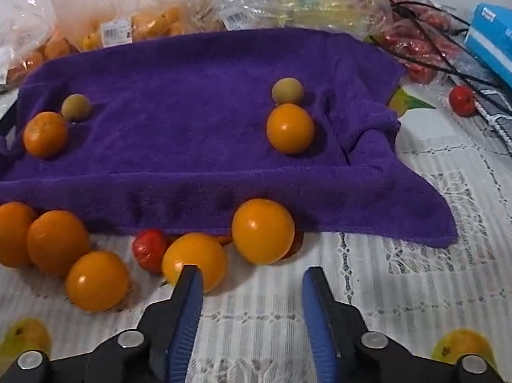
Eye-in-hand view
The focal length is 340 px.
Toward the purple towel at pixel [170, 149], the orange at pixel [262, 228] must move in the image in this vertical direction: up.
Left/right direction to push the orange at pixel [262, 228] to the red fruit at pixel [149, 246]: left.
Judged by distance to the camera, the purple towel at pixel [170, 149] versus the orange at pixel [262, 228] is farther.
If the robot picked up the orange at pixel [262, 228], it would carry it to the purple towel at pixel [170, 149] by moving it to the left in the frame.
